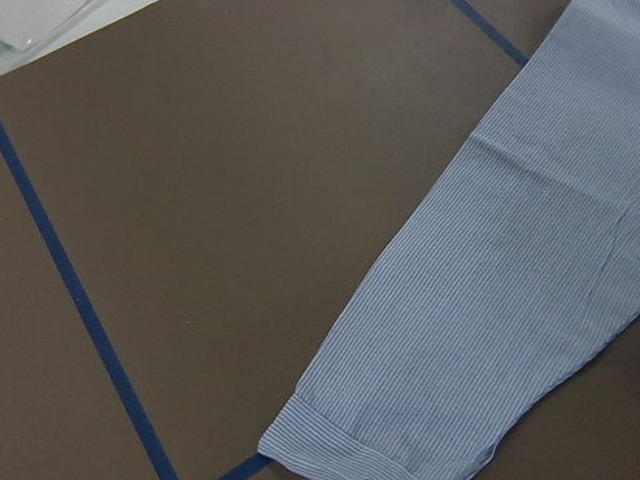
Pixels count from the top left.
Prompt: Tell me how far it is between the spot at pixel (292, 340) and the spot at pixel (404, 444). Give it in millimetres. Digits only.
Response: 99

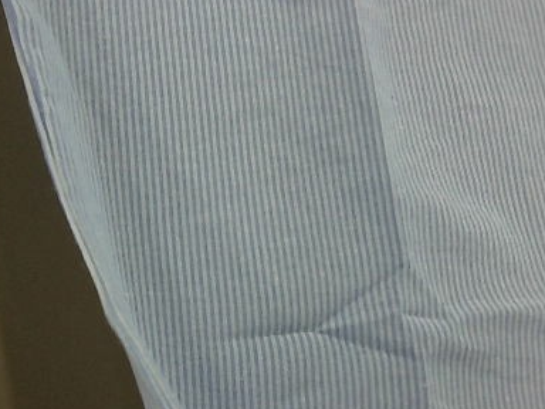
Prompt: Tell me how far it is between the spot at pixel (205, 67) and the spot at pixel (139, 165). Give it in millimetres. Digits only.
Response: 43

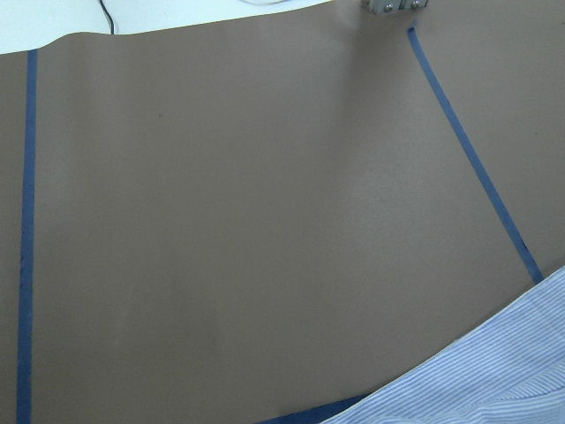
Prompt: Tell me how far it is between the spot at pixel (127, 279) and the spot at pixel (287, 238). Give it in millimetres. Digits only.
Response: 131

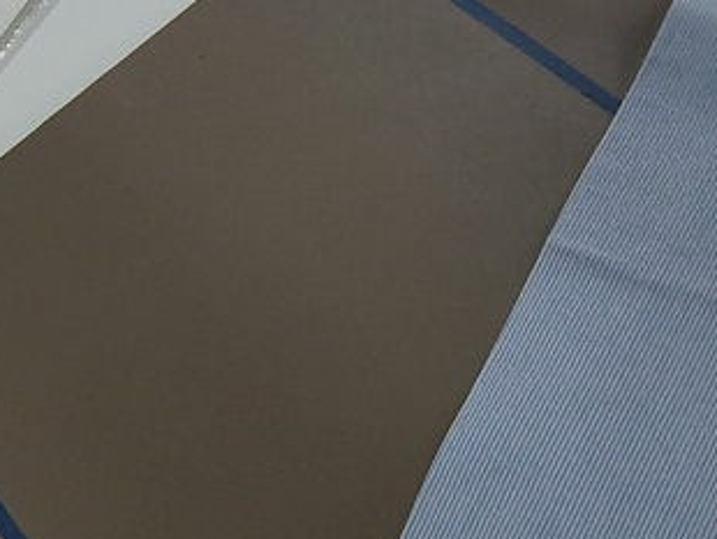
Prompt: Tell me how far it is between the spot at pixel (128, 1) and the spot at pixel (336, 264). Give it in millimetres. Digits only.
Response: 371

